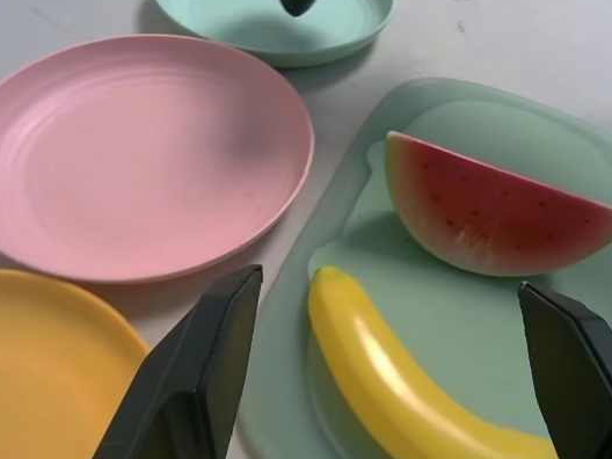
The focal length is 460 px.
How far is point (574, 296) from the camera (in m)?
0.27
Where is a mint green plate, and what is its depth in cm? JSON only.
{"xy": [246, 17], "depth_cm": 38.4}
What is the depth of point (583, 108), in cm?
38.2
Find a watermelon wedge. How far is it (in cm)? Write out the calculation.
Position in the image: (488, 220)
Edge pixels: (390, 186), (589, 255)
Size in the image = sqrt((589 - 390)^2 + (255 - 186)^2) = 211 px
True size ≈ 11.3 cm
Depth = focal length * true size / size in the image = 460 * 11.3 / 211 = 24.6 cm
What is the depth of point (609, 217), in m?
0.23
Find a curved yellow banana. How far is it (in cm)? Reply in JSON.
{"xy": [419, 423], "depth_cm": 19.4}
